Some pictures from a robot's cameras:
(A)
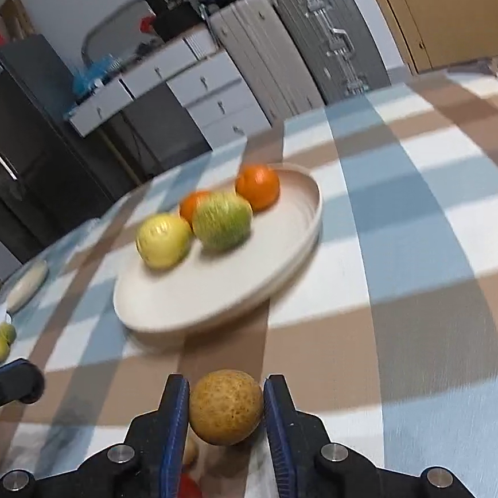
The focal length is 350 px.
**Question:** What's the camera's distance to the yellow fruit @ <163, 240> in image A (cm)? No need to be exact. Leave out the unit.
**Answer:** 30

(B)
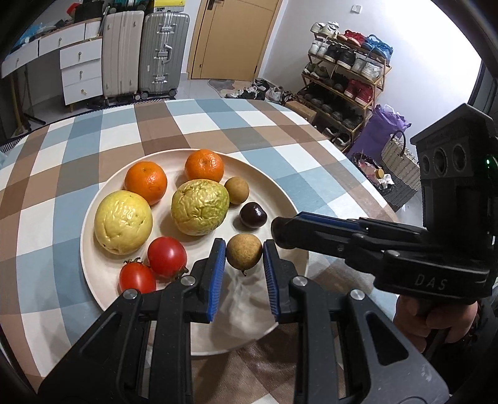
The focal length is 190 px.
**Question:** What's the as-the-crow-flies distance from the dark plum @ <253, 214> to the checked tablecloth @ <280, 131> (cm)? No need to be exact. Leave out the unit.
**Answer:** 24

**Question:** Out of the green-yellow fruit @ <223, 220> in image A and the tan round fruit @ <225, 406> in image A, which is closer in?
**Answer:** tan round fruit

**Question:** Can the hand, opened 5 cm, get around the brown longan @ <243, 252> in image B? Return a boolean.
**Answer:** true

